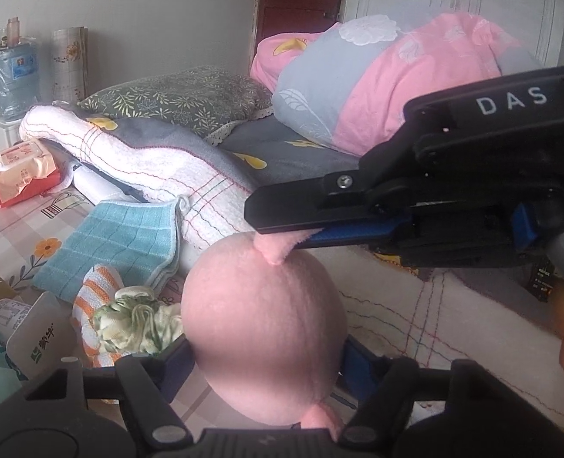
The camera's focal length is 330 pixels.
what is distance of the folded blue towel seen at [119, 245] to the camera
No need to be exact.
=> 30 cm
distance from camera to the leafy pillow seen at [184, 92]? No need to be exact.
=> 56 cm
What is the distance between the orange striped cloth seen at [97, 289] and the round pink plush toy seen at [263, 328], measured point to point? No need to be exact.
=> 15 cm
